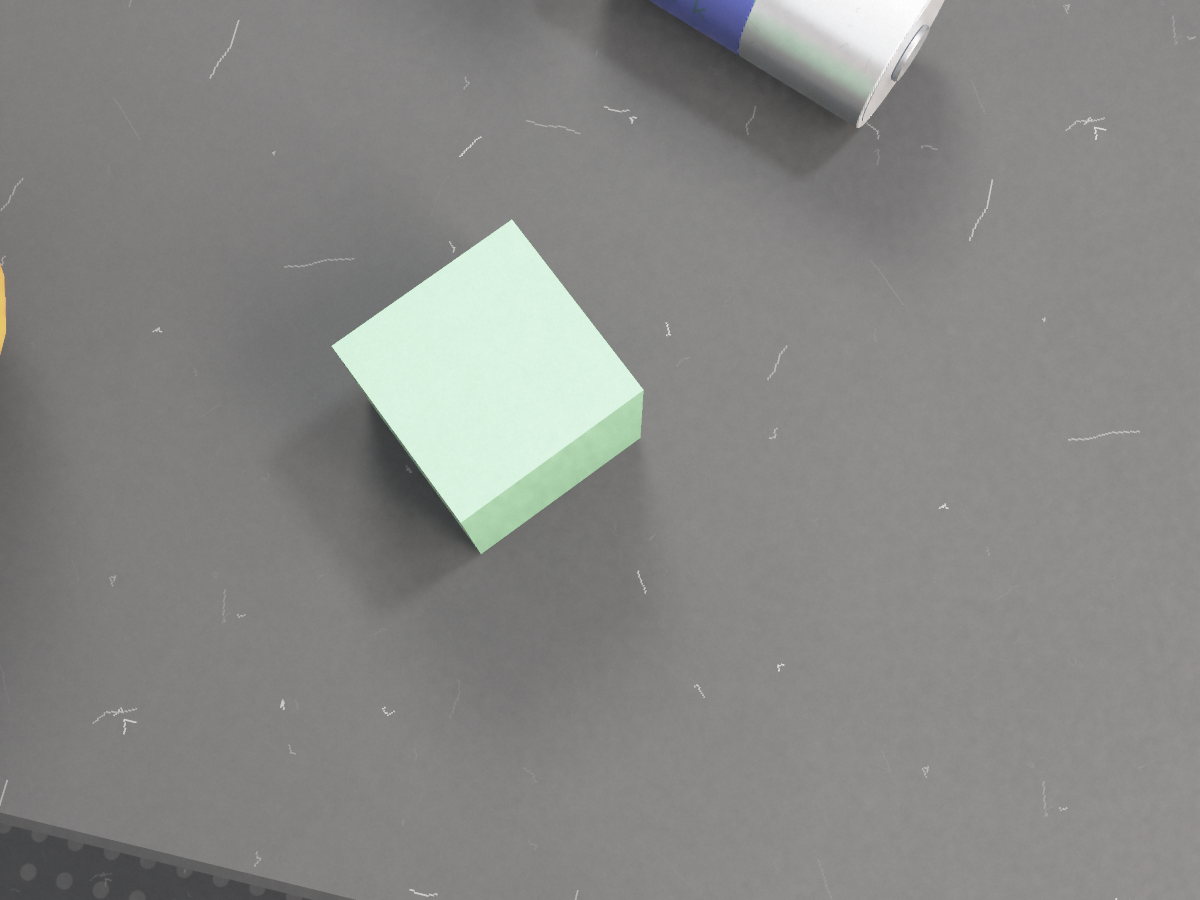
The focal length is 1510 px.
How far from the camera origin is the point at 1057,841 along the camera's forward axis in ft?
0.880

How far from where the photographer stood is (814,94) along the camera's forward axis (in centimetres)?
28.1

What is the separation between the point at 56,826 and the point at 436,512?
0.287ft

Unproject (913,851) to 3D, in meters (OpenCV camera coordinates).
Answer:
(0.055, 0.071, 0.268)

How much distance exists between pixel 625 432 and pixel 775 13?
3.15 inches

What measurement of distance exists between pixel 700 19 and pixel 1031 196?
0.073 meters

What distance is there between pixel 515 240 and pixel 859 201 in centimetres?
7.7

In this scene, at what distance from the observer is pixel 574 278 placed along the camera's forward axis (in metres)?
0.291

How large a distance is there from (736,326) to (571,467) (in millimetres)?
47

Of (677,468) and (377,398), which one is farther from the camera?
(677,468)

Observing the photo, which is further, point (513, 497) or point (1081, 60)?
point (1081, 60)

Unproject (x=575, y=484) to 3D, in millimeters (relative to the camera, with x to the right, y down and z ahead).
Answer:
(-5, 6, 282)

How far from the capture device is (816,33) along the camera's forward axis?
0.887ft

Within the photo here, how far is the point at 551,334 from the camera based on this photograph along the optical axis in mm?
250

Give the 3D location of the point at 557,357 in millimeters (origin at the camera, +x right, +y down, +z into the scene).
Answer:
(-7, -15, 249)

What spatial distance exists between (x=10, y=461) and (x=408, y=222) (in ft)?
0.287

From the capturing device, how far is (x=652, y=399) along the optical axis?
0.285m

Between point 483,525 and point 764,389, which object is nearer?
point 483,525

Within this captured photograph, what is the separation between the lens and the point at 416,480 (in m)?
0.283

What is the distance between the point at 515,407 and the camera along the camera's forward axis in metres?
0.248

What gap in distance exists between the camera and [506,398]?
248 millimetres
